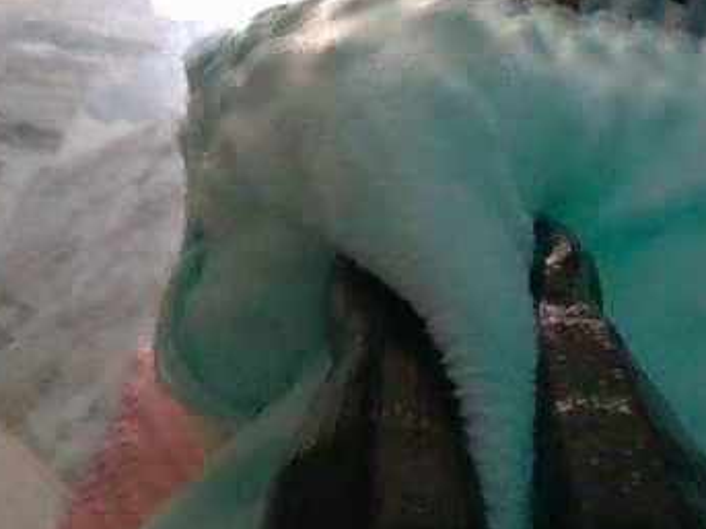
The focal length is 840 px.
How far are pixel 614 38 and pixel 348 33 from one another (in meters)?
0.084

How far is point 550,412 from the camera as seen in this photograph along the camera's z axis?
0.064 meters

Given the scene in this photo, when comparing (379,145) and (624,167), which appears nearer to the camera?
(379,145)

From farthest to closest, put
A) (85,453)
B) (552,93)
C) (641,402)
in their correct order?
(85,453) > (552,93) > (641,402)

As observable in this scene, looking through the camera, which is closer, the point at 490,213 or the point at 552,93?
the point at 490,213

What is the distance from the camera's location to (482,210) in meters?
0.077

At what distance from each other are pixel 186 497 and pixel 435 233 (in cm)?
5.0

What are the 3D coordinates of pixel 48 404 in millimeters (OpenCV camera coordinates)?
(-382, 175, 1095)

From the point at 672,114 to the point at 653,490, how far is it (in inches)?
3.31

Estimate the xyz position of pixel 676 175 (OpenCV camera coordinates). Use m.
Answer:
(0.048, -0.013, 0.121)

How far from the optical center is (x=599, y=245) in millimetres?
115

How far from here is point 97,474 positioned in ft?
2.043

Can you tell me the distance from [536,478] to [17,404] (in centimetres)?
112.5

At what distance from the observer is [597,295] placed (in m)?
0.080

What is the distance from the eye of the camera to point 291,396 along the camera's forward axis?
0.099 metres

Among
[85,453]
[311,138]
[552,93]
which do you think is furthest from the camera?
[85,453]

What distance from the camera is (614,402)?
0.065 metres

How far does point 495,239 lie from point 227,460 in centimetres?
4.5

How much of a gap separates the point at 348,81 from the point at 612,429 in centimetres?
4.5

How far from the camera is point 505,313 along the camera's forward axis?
6.9cm

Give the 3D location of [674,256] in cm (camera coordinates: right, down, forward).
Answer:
(4.5, -0.1, 11.6)

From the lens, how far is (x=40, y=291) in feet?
4.066
